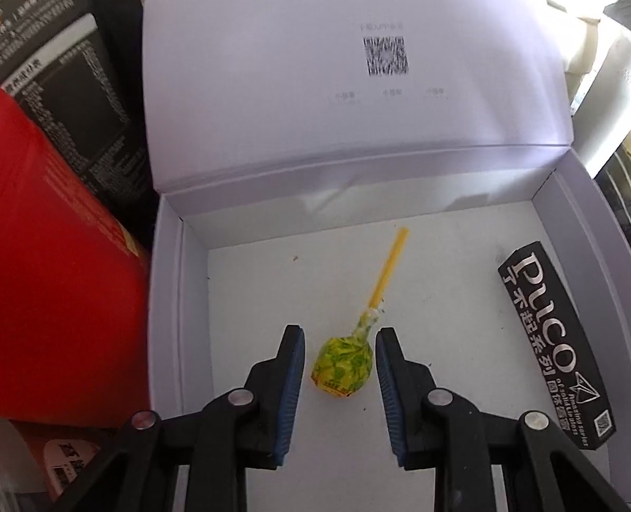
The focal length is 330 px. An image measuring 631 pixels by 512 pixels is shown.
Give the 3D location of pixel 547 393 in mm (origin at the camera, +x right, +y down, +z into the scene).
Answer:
(124, 76, 131)

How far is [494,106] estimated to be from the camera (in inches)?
5.05

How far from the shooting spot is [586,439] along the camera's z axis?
0.098 m

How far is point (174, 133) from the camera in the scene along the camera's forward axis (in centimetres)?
12.8

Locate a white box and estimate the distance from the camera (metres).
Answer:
(168, 317), 0.123 metres

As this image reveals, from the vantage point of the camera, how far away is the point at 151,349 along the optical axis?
104mm

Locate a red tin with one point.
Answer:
(10, 264)

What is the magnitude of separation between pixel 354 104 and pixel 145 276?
0.113 m

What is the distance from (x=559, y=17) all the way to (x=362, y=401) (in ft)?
0.839

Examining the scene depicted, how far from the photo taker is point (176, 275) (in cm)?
13.7

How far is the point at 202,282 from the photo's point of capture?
0.167m

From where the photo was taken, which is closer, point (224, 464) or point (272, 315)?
point (224, 464)

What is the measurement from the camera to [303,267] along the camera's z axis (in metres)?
0.173

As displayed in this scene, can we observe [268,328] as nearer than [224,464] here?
No

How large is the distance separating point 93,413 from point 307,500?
0.337ft

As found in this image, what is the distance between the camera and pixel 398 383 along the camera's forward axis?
0.282ft

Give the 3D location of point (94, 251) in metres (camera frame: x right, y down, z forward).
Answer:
(-0.073, -0.001, 0.089)

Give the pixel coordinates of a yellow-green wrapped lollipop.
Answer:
(341, 365)

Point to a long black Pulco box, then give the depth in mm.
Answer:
[557, 344], 122 mm

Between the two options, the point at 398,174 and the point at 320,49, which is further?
the point at 398,174

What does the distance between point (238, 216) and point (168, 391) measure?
3.52 inches
